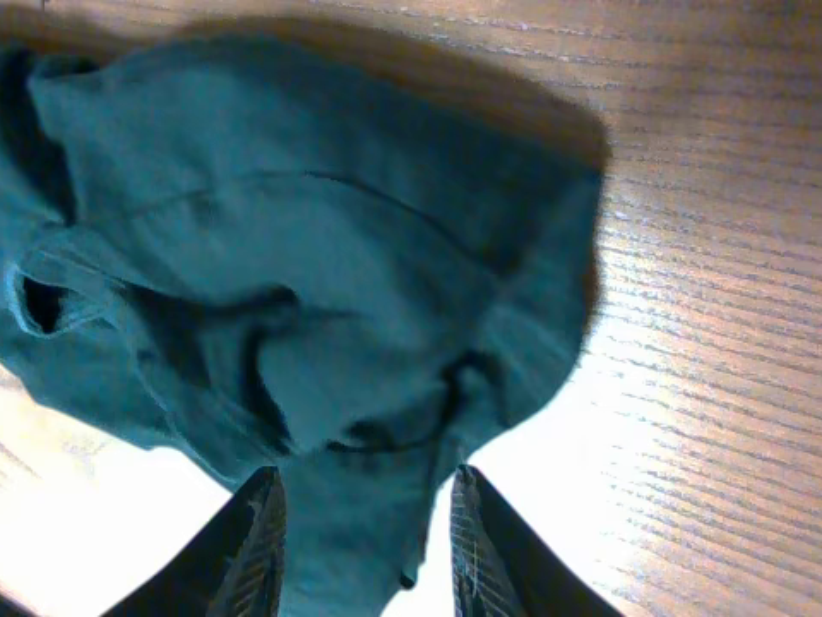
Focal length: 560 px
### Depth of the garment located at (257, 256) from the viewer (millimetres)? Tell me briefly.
Looks like 160 mm.

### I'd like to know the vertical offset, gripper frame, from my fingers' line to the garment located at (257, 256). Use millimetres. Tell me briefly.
You need 18 mm up.

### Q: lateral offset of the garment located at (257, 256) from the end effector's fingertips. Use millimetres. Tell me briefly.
Approximately 32 mm to the left.

